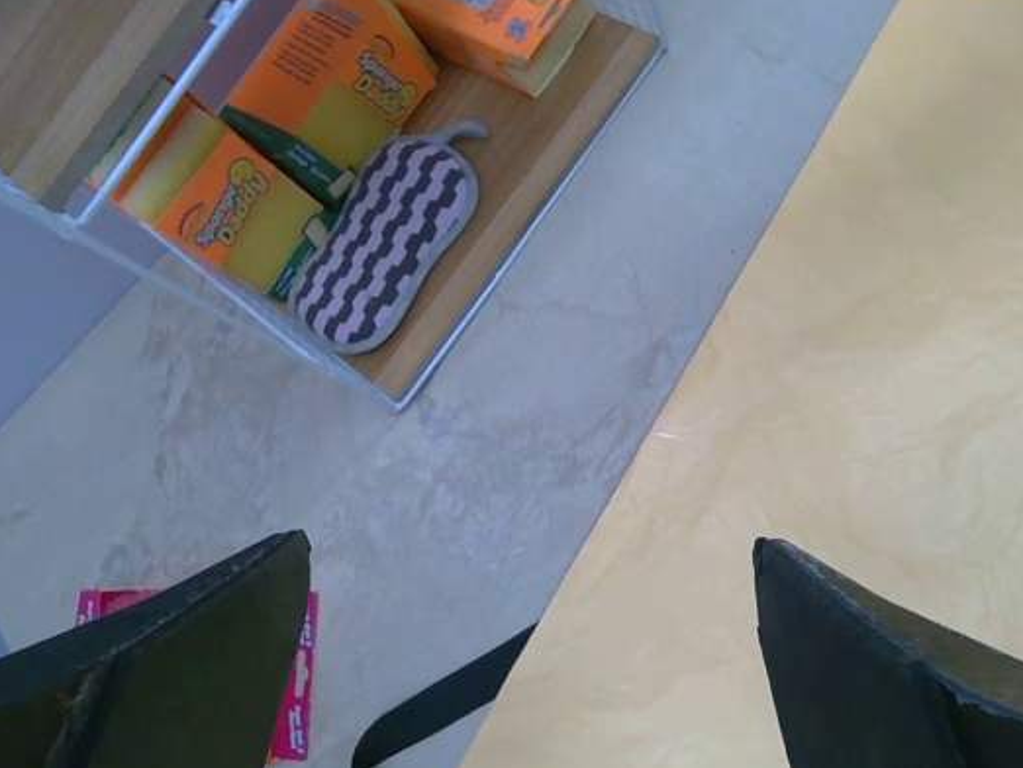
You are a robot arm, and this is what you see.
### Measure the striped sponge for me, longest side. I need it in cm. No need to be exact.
Around 17 cm

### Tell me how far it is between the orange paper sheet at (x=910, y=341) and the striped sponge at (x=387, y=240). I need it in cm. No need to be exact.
Around 32 cm

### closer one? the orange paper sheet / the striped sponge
The orange paper sheet

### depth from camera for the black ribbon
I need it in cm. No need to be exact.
Around 44 cm

